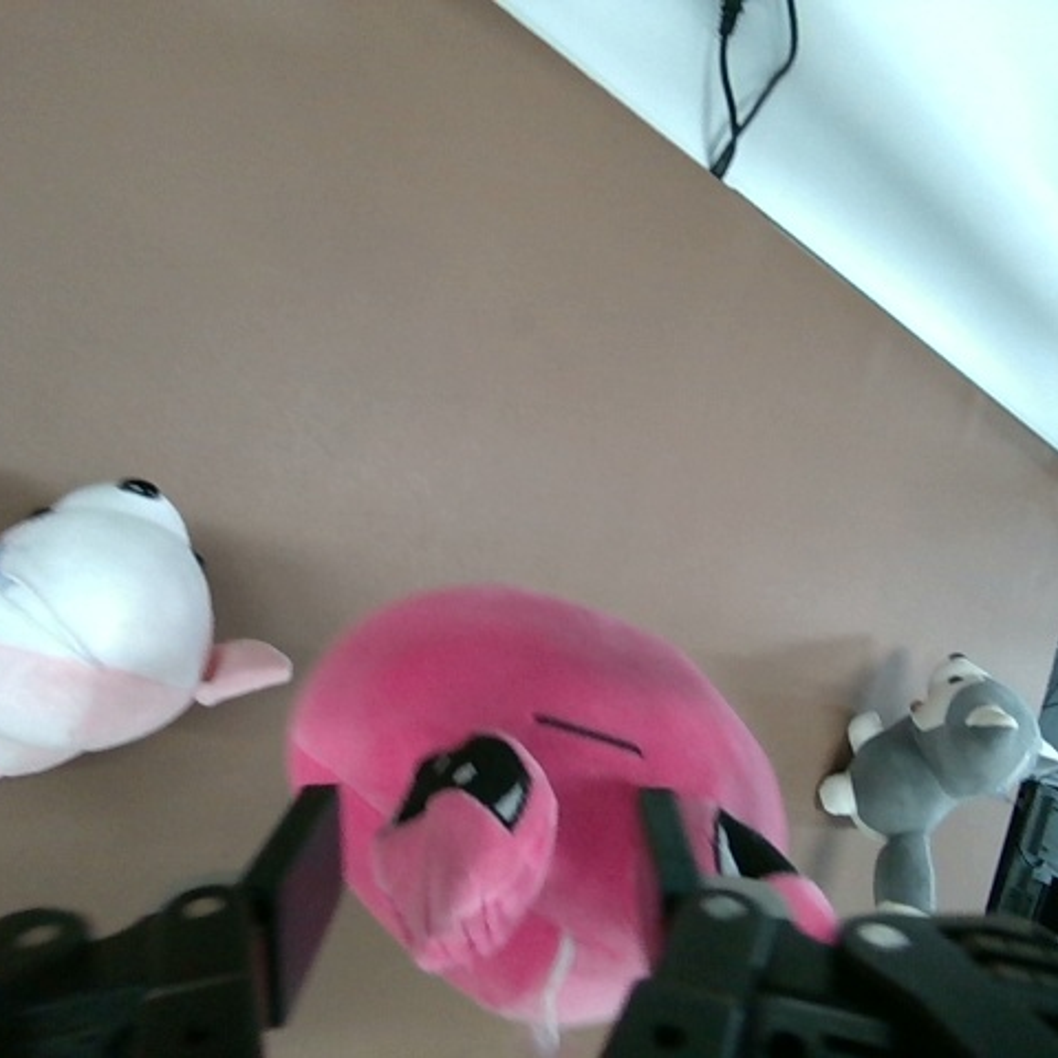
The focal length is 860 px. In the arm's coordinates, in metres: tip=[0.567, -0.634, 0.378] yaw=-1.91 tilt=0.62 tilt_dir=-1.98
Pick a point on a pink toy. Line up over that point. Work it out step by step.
Pink toy: pixel (492, 726)
Where the gripper would land: (486, 861)
Gap right in the image: about 0.011 m
Gap up in the image: about 0.020 m
Image right, in the arm's axes = (cos(yaw), sin(yaw)) = (cos(-1.91), sin(-1.91)) = (-0.333, -0.943)
Image up, in the arm's axes = (-sin(yaw), cos(yaw)) = (0.943, -0.333)
Move = gap right * image right + gap up * image up = 0.011 * (-0.333, -0.943) + 0.020 * (0.943, -0.333) = (0.015, -0.017) m
New position = tip + move = (0.567, -0.634) + (0.015, -0.017) = (0.582, -0.651) m
Length of the move = sqrt(0.015^2 + (-0.017)^2) = 0.023 m
Already lined up (within 0.02 m)? 0.023 >= 0.02, so no
